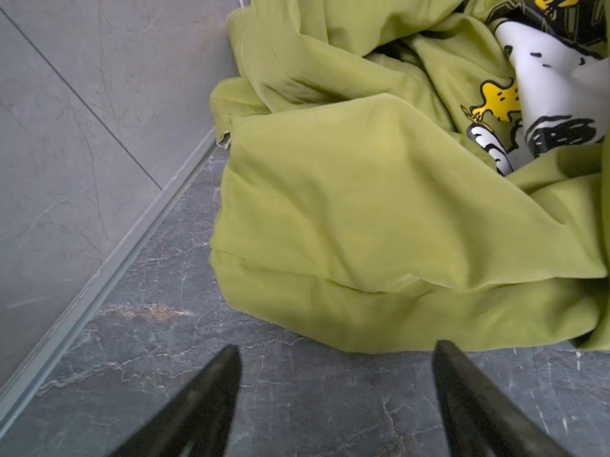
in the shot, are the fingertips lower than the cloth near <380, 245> yes
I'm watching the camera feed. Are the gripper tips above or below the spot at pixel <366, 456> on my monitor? above
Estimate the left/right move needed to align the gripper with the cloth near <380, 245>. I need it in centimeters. right 2.2 cm
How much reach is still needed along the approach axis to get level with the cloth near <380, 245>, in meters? approximately 0.044 m
